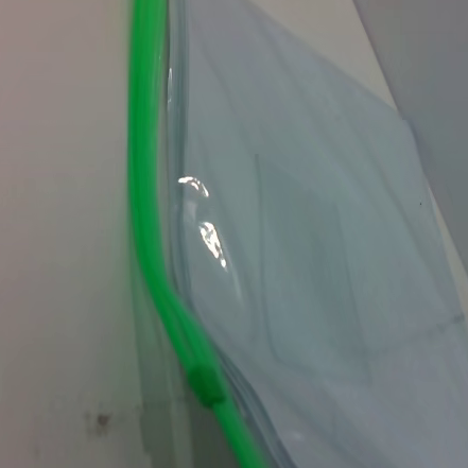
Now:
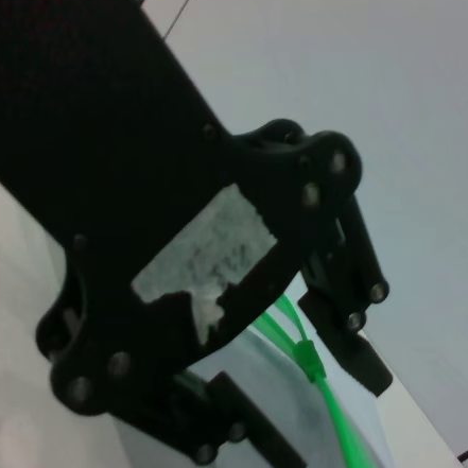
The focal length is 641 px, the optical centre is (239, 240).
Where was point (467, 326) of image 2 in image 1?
out of view
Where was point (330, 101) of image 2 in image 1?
out of view
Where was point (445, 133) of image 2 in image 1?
out of view
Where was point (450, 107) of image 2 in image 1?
out of view
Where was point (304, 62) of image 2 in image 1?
out of view
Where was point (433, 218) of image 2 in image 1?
out of view
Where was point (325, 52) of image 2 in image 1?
out of view
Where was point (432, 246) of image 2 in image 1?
out of view
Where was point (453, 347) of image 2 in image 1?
out of view
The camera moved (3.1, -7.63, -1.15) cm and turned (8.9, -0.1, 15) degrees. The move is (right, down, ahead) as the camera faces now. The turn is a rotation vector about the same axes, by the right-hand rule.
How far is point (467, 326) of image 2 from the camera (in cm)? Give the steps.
Same point in image 1: out of view, so can't triangulate
Estimated depth ≈ 40.2 cm
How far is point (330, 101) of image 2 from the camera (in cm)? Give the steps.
Same point in image 1: out of view, so can't triangulate
Estimated depth ≈ 45.9 cm
